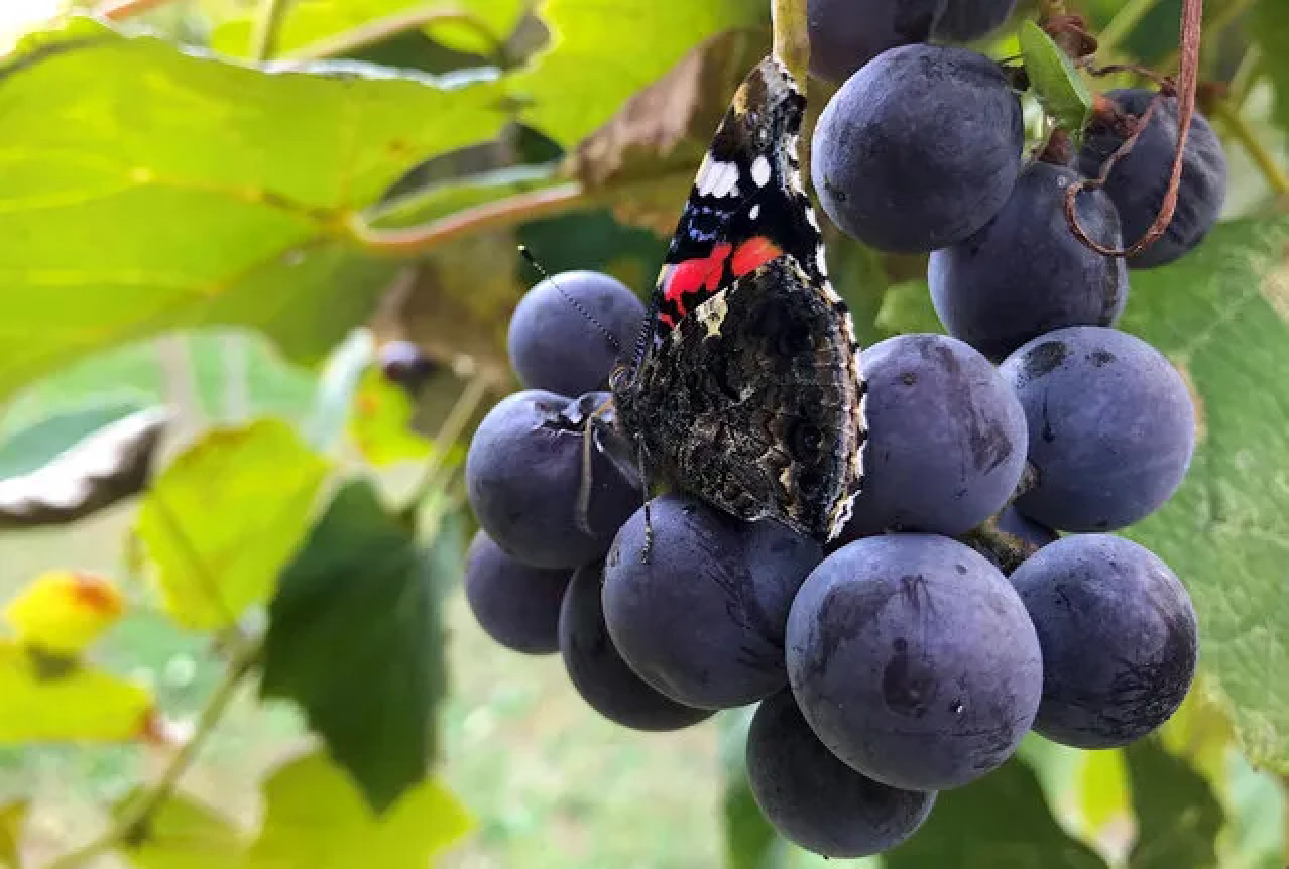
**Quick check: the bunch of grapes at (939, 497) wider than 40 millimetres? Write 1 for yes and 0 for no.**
1

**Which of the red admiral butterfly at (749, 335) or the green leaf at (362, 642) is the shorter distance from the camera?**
the red admiral butterfly

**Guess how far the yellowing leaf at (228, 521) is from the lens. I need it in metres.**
0.326 metres

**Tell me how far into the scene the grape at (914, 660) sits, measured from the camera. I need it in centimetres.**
14.5 centimetres

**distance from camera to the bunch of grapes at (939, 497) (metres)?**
0.150 metres

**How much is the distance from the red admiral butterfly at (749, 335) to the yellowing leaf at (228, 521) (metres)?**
0.181 metres

